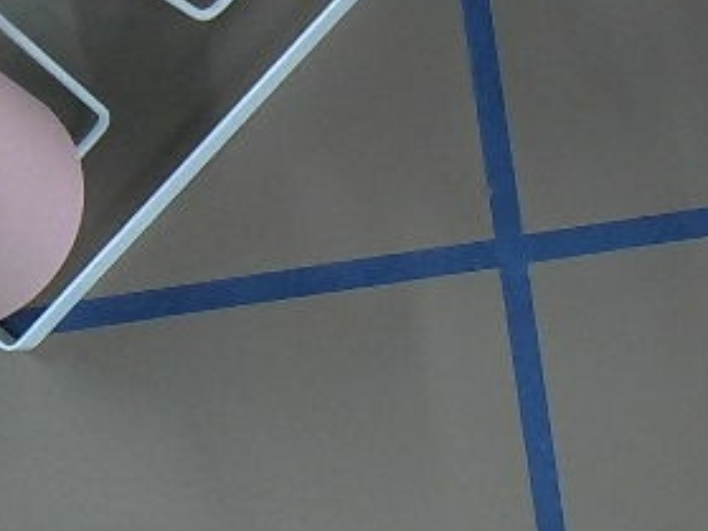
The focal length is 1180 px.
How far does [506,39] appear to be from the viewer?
0.41 meters

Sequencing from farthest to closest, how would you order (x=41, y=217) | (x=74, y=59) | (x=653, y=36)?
(x=74, y=59) > (x=653, y=36) > (x=41, y=217)

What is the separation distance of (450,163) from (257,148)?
0.220 feet

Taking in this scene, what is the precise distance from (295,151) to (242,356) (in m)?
0.07

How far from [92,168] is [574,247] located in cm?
16.9

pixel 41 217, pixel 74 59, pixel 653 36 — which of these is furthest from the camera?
pixel 74 59

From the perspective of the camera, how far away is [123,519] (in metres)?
0.43

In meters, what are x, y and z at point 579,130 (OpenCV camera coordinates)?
(0.078, -0.047, 0.409)

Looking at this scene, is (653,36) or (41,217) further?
(653,36)

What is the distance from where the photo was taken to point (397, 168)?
0.42 m

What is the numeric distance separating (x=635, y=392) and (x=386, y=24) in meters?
0.15

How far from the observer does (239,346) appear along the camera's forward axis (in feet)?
1.39

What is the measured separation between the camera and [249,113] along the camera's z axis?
1.398 ft

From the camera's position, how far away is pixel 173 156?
430 mm

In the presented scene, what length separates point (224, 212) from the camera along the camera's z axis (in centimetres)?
42.8

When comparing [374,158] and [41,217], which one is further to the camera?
[374,158]

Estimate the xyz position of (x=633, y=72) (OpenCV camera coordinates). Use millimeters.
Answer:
(96, -67, 407)

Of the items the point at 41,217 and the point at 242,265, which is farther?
the point at 242,265

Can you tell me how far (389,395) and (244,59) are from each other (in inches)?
4.93

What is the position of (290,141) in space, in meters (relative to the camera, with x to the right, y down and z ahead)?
(-0.021, -0.042, 0.425)

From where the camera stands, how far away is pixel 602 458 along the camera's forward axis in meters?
0.40

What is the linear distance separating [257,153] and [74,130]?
6.3 centimetres

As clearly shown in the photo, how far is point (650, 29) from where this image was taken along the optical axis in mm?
407
